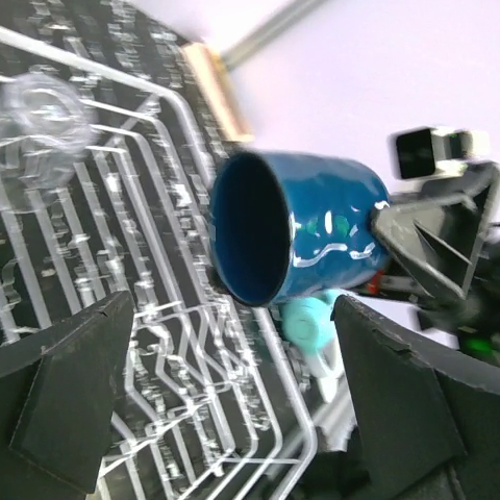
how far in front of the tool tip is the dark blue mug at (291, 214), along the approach Around 6 cm.
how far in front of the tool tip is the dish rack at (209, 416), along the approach Around 8 cm.
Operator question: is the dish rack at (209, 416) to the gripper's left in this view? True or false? True.
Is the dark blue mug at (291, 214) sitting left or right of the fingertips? Right.
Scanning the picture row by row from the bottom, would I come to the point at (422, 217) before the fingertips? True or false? False.
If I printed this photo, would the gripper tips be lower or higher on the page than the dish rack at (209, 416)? Higher.
